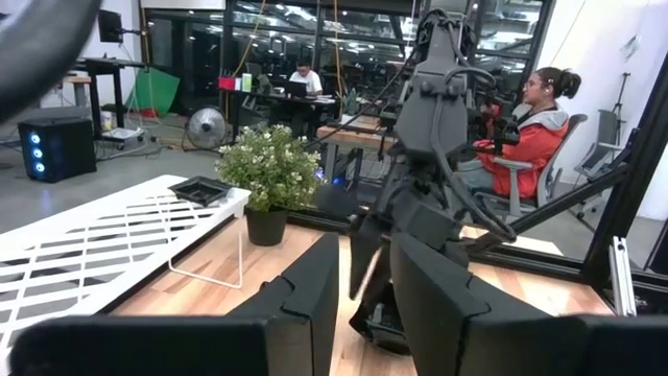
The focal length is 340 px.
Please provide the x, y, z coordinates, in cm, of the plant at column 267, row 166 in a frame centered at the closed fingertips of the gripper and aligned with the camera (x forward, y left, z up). (42.1, 11.7, 5.8)
